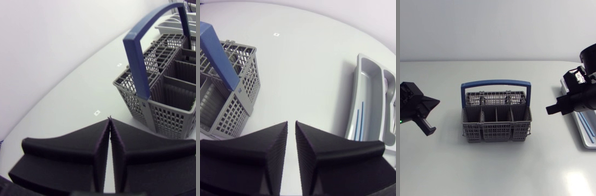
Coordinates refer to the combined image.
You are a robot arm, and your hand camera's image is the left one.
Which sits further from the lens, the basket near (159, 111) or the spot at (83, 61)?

The spot at (83, 61) lies farther out.

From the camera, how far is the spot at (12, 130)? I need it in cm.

It's roughly 56.3 cm from the lens.

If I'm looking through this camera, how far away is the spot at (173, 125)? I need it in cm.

Close to 16.8 cm.

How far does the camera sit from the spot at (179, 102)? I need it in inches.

Estimated at 8.0 in.

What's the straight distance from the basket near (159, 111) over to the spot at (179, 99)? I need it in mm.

Straight line: 73 mm.

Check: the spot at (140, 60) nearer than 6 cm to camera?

no

